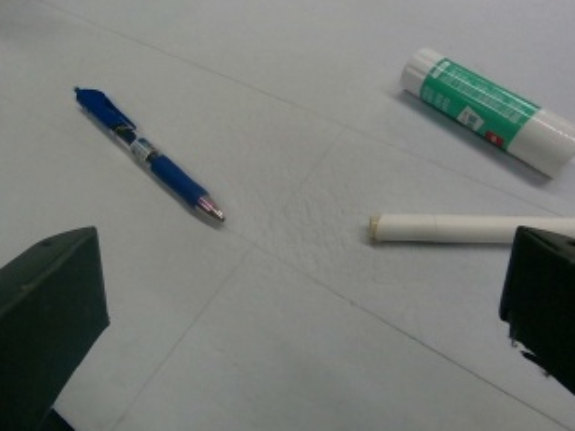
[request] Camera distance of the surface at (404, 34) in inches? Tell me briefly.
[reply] About 11.1 inches.
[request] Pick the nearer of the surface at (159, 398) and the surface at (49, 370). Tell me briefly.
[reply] Should be the surface at (49, 370).
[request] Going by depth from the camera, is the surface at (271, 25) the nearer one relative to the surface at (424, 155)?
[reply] no
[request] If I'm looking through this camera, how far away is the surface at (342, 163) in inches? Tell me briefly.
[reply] Approximately 8.9 inches.
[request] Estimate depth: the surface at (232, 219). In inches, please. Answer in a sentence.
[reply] The camera is 8.3 inches from the surface at (232, 219).
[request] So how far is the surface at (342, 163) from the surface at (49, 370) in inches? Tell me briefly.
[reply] Around 7.2 inches.
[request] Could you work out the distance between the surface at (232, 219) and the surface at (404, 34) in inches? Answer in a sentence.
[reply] I get 7.2 inches.
